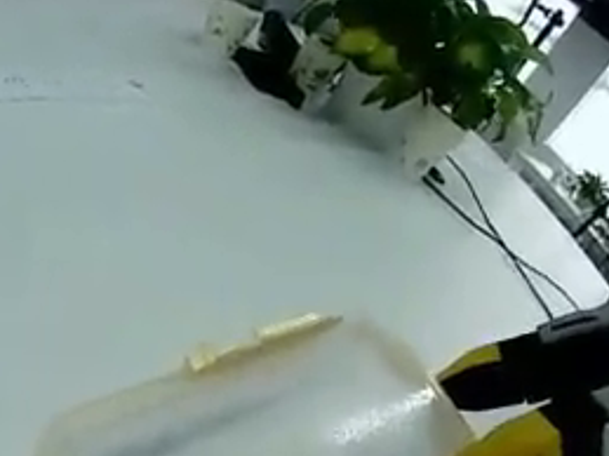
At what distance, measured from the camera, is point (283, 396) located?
165 millimetres

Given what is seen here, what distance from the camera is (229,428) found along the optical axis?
0.486ft

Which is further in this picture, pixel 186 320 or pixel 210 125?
pixel 210 125

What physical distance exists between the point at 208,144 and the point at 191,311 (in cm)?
21.2

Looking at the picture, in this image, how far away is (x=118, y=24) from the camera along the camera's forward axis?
0.610m

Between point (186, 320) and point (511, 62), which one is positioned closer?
point (186, 320)

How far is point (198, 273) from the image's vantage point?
0.293 meters

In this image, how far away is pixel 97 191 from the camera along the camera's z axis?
30.0cm

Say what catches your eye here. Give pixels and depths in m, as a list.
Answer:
- green potted plant [422,24]: 0.606 m

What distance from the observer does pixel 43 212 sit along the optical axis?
0.850ft

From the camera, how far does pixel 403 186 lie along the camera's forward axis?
0.670m

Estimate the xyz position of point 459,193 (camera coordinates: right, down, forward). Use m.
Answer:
(0.271, -0.071, 0.847)

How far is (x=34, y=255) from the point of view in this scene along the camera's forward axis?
231 millimetres

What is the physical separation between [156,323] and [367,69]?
487mm

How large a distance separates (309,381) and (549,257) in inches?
39.73

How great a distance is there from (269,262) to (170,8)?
671mm

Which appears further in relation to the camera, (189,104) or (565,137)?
(565,137)

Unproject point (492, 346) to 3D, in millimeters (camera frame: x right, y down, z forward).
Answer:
(92, 51, 223)
